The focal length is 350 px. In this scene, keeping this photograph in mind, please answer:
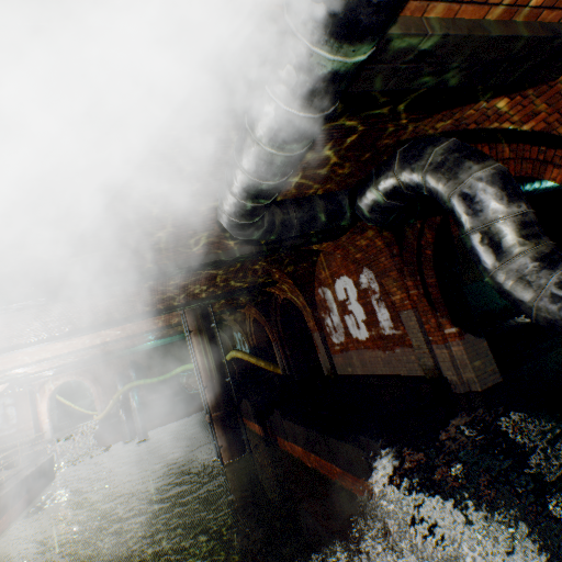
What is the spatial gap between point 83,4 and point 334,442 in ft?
28.5

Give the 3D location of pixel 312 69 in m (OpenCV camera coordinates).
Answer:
(0.19, -1.32, 2.12)

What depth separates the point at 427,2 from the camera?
237 centimetres

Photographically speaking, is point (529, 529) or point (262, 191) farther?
point (529, 529)

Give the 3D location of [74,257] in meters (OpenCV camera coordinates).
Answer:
(-3.16, -0.37, 5.23)

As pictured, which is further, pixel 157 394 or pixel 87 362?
pixel 157 394

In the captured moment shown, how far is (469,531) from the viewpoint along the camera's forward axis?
537 centimetres

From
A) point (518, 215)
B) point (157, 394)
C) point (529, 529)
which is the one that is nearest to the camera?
point (518, 215)

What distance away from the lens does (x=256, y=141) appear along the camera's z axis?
114 inches

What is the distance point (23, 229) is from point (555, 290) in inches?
220

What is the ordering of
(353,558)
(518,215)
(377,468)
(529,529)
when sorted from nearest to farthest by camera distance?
(518,215) → (529,529) → (377,468) → (353,558)

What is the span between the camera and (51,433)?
2563 cm

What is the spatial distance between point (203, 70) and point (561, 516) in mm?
5437

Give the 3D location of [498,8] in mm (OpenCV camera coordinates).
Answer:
(1669, -2101, 2646)

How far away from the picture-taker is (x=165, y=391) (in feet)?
94.1

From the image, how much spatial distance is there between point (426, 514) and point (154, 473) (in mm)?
21653

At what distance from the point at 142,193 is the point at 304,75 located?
9.48 feet

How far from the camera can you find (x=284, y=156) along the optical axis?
299 cm

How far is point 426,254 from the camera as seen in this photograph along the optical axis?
295 inches

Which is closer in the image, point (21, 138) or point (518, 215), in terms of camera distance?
point (21, 138)

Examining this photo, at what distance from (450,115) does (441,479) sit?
5.28 metres

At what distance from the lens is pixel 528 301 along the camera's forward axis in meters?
3.02

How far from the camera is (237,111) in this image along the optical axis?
3.00m
